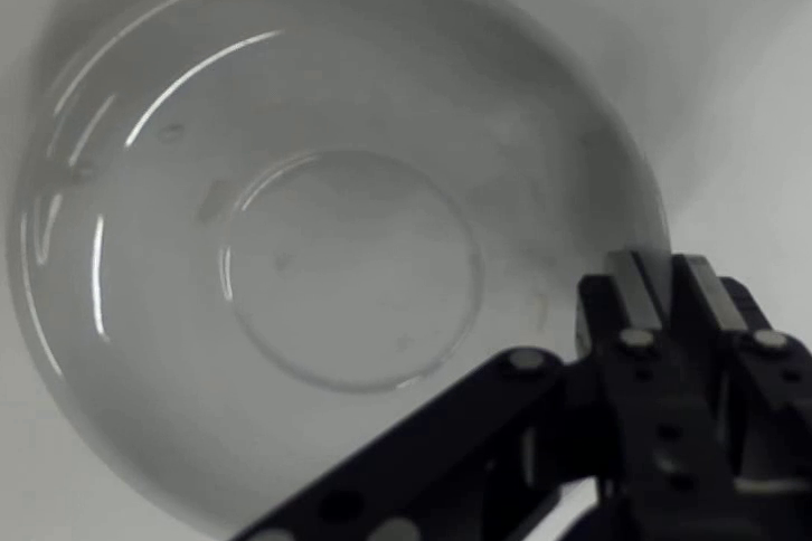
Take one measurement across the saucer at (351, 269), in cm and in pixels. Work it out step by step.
Physical span: about 15.2 cm
Edge pixels: (30, 346), (568, 64)
Apparent span = sqrt((568 - 30)^2 + (346 - 64)^2) = 607 px
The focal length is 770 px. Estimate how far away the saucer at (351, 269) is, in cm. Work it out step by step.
Distance from the camera = focal length * physical span / apparent span = 770 * 15.2 / 607 = 19.3 cm
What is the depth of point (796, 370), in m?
0.117
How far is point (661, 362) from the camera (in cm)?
11.7
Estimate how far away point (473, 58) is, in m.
0.176
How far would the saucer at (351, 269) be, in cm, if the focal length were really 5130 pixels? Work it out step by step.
Distance from the camera = focal length * physical span / apparent span = 5130 * 15.2 / 607 = 128.5 cm
